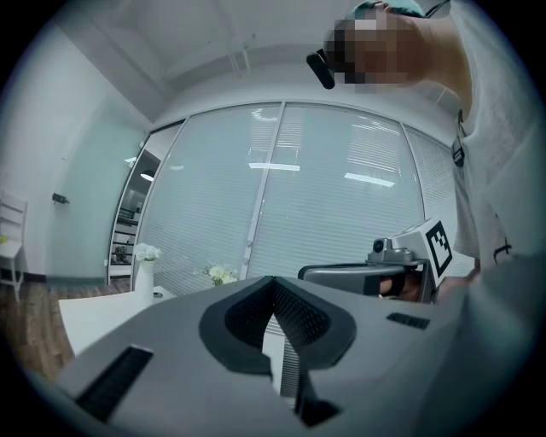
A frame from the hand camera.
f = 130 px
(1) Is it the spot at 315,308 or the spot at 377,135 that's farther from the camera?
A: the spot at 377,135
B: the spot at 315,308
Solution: A
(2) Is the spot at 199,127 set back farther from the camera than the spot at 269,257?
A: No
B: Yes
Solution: B
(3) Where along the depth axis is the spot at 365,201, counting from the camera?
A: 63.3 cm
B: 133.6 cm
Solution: A
